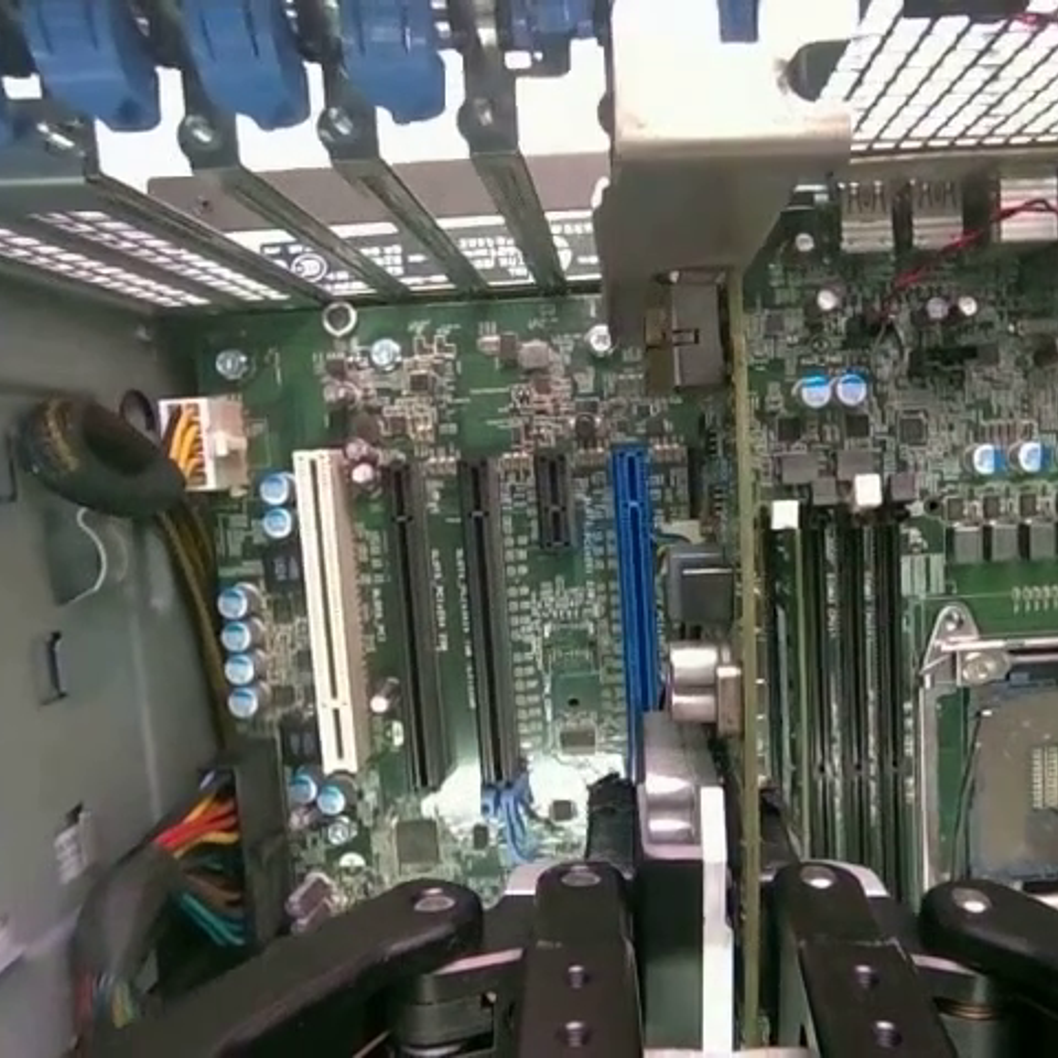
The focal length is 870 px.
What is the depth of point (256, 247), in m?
0.174
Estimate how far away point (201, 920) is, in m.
0.212
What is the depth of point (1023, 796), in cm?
24.6
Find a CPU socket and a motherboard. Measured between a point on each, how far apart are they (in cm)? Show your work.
CPU socket: at (1052, 783), depth ≈ 24.7 cm
Motherboard: at (466, 508), depth ≈ 23.2 cm
Gap in the image plane ≈ 18.2 cm
Depth gap = 24.7 - 23.2 = 1.5 cm
Straight-line distance = √(gap in the image plane² + depth gap²) = √(18.2² + 1.5²) = 18.3 cm
